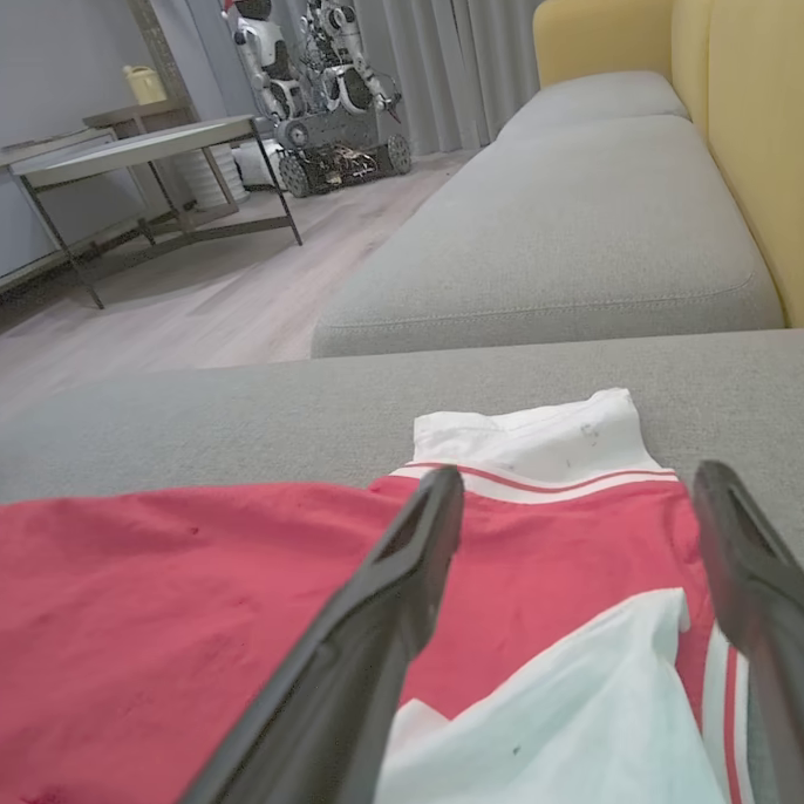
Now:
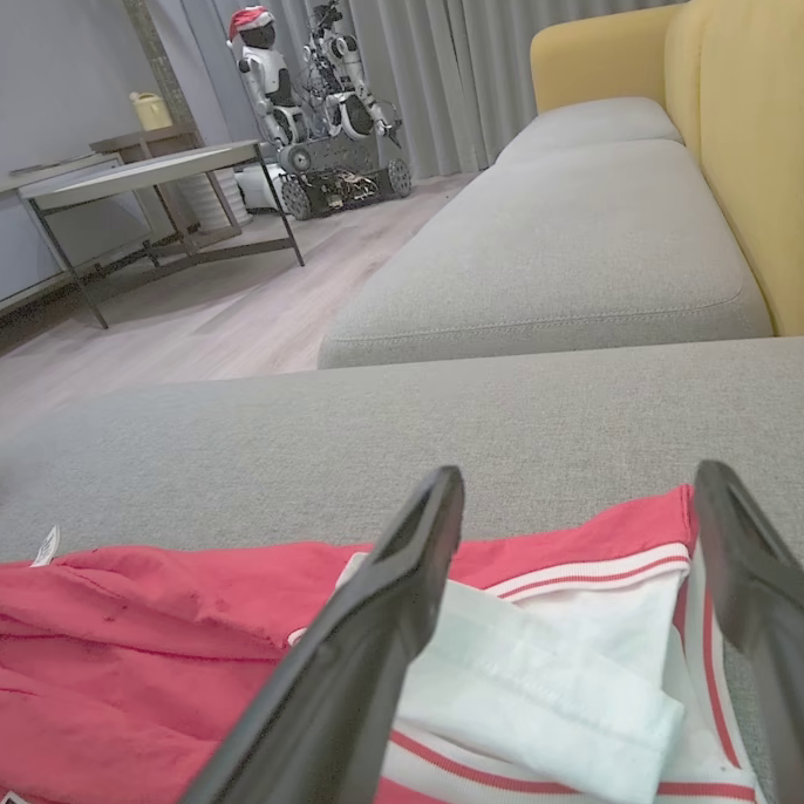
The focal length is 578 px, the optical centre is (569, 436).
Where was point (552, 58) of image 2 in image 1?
[555, 29]
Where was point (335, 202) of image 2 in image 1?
[334, 178]
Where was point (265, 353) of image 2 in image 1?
[262, 335]
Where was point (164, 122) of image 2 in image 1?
[158, 96]
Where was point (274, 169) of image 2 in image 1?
[271, 145]
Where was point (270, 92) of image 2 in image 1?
[266, 65]
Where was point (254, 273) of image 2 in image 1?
[251, 252]
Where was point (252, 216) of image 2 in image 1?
[249, 193]
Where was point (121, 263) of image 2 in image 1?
[116, 241]
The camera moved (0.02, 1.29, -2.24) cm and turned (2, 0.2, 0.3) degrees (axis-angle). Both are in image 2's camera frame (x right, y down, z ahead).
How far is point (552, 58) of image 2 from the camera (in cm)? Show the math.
Same point in image 1: (555, 29)
Lens distortion: small
Corrected for the turn = (555, 29) rotated by (-2, -0.2, -0.3) degrees = (551, 59)
Disparity in x = 551 - 552 = -1 px, too small to triangulate
Depth: about 261.9 cm
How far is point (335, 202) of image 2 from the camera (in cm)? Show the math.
Same point in image 1: (334, 178)
Lens distortion: small
Corrected for the turn = (334, 178) rotated by (-2, -0.2, -0.3) degrees = (334, 203)
Disparity in x = 334 - 335 = -1 px, too small to triangulate
Depth: about 317.0 cm
